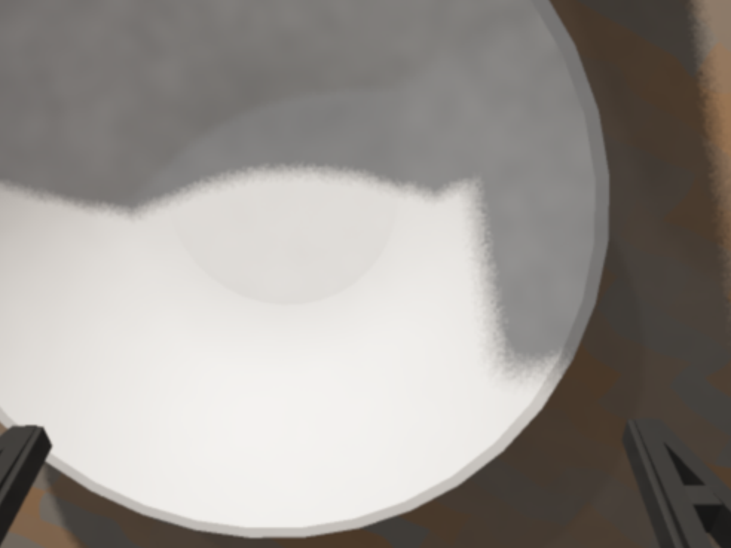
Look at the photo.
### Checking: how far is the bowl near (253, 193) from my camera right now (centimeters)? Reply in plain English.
The z-distance from the camera to the bowl near (253, 193) is 19.1 centimeters.

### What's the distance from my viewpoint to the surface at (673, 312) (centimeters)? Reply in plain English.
Seen from the camera, the surface at (673, 312) lies at a depth of 19.4 centimeters.

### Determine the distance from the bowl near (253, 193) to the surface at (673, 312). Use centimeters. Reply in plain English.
Measured in 3D, the distance from the bowl near (253, 193) to the surface at (673, 312) is 13.0 centimeters.

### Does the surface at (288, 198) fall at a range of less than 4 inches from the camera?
no

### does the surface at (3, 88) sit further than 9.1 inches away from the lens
no

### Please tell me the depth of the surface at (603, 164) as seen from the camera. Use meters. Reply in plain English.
The distance between the lens and the surface at (603, 164) is 0.137 meters.

